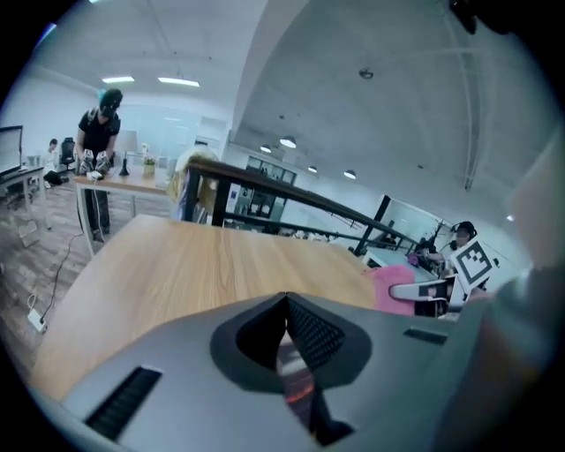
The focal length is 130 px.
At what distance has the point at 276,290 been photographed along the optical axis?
1.140ft

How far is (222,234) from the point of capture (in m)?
0.509

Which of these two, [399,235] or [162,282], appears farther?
[399,235]

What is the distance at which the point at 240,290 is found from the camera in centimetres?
30.5

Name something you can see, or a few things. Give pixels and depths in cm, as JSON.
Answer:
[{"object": "table", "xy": [204, 264], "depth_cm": 33.3}, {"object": "cloth", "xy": [387, 286], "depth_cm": 20.3}]

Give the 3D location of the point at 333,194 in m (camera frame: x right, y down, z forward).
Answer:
(2.537, -1.595, 6.289)

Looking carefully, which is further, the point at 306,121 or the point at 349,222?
the point at 349,222

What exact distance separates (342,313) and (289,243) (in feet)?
1.953

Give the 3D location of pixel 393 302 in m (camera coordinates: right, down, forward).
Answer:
(0.204, 0.140, 0.183)

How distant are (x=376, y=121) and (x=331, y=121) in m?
1.349

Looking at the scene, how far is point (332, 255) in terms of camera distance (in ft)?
2.298

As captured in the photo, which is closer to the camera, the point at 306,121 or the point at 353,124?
the point at 353,124

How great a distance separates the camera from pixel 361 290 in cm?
47.2

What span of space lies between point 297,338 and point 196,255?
37.8cm

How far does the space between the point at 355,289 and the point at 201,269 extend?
21.57 inches

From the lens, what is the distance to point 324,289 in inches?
16.41

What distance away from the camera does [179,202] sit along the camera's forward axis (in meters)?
0.564

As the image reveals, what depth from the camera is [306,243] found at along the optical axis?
73.8cm
